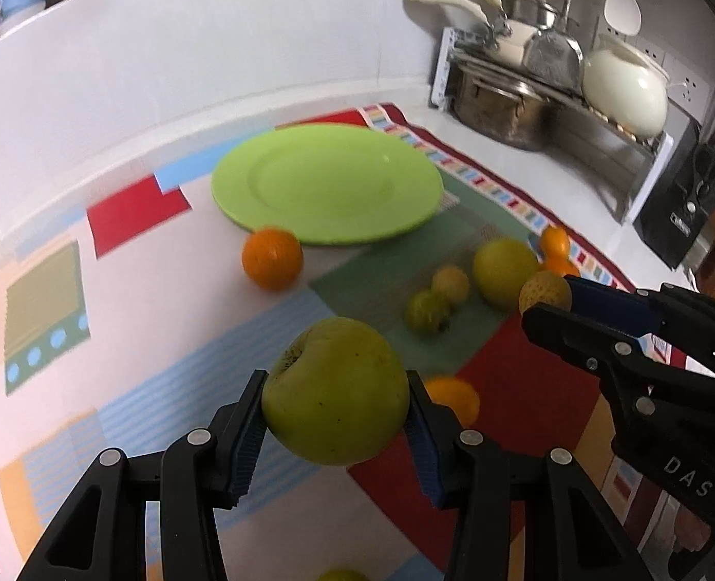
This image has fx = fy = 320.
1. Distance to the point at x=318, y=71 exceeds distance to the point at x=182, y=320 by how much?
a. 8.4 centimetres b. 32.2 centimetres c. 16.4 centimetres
c
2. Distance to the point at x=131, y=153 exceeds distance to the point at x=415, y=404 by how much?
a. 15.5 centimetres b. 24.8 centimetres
a
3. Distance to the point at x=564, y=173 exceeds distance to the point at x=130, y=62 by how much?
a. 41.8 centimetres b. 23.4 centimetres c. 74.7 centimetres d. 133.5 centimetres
b
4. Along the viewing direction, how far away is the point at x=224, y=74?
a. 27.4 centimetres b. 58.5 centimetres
a
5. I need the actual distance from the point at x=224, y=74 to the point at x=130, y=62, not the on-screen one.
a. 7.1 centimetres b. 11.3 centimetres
b
